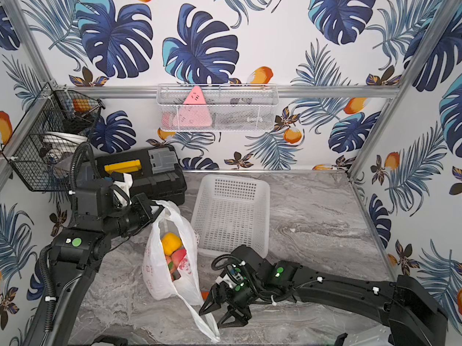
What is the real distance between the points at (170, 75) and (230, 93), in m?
0.210
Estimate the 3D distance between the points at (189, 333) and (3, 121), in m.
0.794
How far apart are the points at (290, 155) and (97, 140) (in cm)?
83.0
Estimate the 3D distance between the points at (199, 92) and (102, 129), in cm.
44.8
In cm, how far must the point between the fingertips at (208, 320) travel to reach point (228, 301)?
11.0
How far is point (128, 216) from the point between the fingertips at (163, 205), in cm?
12.9
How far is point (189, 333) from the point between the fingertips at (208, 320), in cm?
14.0
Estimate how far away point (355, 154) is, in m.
1.203
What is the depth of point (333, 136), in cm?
112.9
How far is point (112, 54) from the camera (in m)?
0.867
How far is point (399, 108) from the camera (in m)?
0.975
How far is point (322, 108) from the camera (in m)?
1.023
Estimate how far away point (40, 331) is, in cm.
40.0
